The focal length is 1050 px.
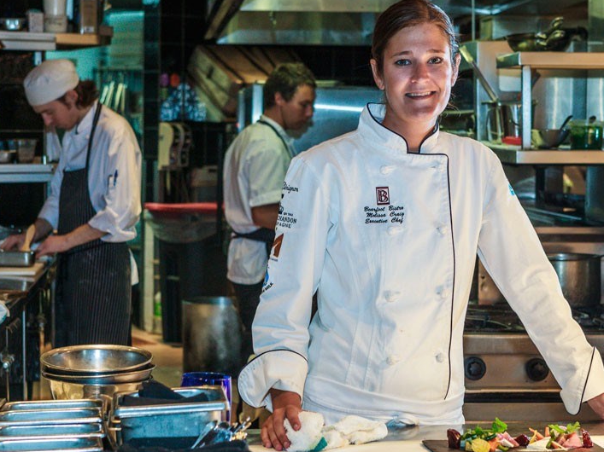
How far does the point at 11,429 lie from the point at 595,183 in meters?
3.10

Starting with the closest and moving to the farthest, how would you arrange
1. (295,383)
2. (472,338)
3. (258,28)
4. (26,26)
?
1. (295,383)
2. (472,338)
3. (26,26)
4. (258,28)

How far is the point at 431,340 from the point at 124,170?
270 cm

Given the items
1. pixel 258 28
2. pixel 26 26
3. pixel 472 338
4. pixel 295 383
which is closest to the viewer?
pixel 295 383

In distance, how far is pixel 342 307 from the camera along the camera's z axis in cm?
234

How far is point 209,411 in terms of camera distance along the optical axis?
174 centimetres

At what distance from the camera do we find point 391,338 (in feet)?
7.54

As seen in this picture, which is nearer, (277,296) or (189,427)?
(189,427)

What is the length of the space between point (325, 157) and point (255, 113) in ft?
13.1

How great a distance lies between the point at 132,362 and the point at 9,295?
1.89 meters

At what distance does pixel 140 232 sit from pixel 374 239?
260 inches

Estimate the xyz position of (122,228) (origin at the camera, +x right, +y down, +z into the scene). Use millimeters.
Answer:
(-817, 10, 4774)

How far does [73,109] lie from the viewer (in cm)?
490

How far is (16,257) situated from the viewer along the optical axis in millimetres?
4683

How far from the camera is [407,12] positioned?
236 centimetres

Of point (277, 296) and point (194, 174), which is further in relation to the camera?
point (194, 174)

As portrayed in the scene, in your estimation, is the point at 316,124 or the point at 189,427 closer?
the point at 189,427

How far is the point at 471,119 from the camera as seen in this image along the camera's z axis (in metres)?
4.79

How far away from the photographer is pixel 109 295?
15.8 ft

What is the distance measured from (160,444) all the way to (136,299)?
706cm

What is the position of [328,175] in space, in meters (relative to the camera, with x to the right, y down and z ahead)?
(0.06, -0.11, 2.34)

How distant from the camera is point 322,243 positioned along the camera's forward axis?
91.6 inches

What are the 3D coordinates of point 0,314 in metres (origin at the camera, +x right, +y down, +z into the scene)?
(-0.97, 0.28, 3.38)
